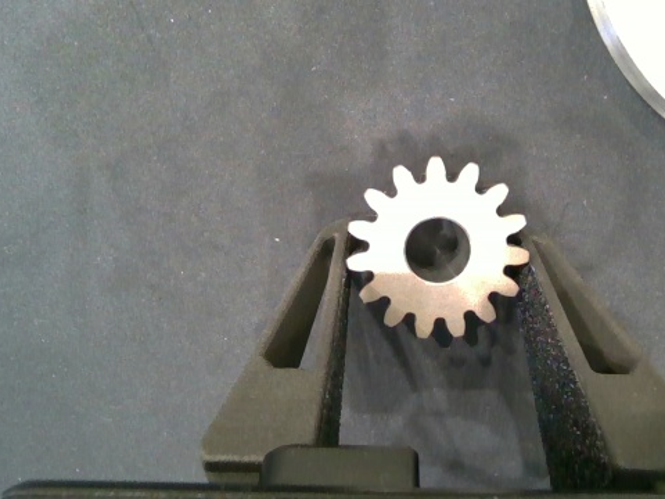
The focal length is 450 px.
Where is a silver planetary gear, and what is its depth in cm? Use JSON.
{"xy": [439, 201], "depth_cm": 10.8}
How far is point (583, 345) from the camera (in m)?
0.088
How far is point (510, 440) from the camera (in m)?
0.141
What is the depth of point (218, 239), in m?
0.129
